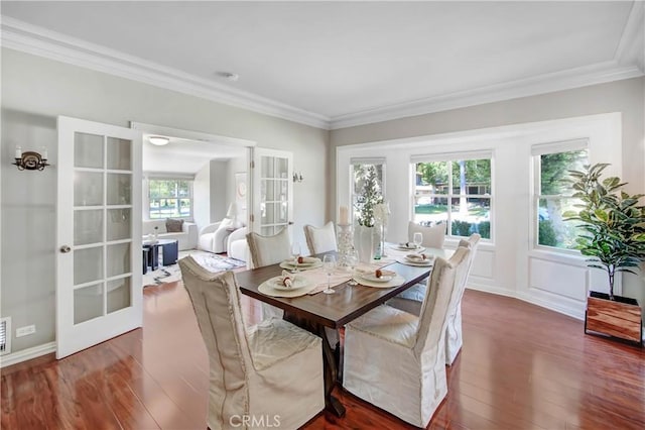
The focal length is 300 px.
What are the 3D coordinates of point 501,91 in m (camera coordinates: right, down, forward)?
(2.21, -1.53, 3.72)

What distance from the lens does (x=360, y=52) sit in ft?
9.35

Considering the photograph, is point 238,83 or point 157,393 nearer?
point 157,393

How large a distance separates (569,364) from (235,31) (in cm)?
387

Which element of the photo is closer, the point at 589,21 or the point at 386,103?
the point at 589,21

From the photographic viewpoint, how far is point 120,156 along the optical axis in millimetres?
3037

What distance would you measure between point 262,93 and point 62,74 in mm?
2025

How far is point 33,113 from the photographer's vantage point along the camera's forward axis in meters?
2.54

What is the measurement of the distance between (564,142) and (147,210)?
29.9ft

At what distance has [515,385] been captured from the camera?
7.14ft

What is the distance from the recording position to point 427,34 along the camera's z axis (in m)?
2.53

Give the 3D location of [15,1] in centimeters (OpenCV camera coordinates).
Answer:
(-214, -149, 210)

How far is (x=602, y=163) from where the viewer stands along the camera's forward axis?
126 inches

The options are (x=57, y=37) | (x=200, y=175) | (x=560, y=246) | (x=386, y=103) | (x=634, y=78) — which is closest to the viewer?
(x=57, y=37)

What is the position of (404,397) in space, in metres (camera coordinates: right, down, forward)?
(0.49, 1.09, 1.80)

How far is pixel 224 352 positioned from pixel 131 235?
2165mm

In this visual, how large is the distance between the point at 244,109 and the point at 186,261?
3110mm

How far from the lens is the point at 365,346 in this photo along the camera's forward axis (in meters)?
1.98

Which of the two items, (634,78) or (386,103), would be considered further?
(386,103)

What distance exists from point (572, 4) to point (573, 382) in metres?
2.73

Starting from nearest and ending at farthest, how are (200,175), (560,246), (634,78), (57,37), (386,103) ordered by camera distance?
(57,37) → (634,78) → (560,246) → (386,103) → (200,175)

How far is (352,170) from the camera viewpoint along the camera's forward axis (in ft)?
18.1

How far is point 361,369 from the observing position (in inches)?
79.0
